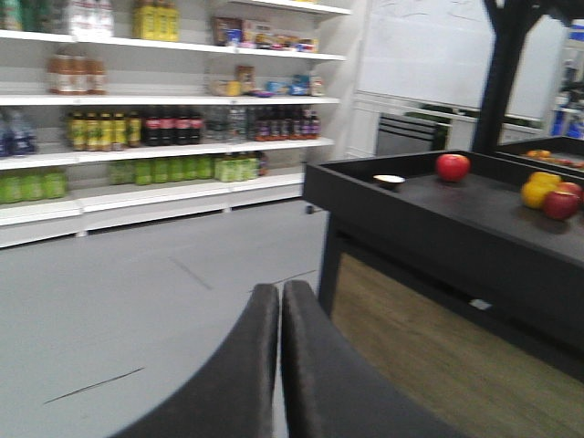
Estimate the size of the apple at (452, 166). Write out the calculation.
Real size ≈ 8.8 cm
Edge pixels: (452, 153), (452, 182)
Size in the image = 182 − 153 = 29 px
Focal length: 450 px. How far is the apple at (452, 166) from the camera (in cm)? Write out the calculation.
Distance from the camera = focal length × real size / size in the image = 450 × 8.8 / 29 = 136.6 cm
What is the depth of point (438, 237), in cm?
90.9
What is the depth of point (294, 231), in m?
2.805
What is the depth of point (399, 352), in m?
1.116
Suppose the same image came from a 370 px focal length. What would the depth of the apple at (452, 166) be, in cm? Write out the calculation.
Distance from the camera = focal length × real size / size in the image = 370 × 8.8 / 29 = 112.3 cm
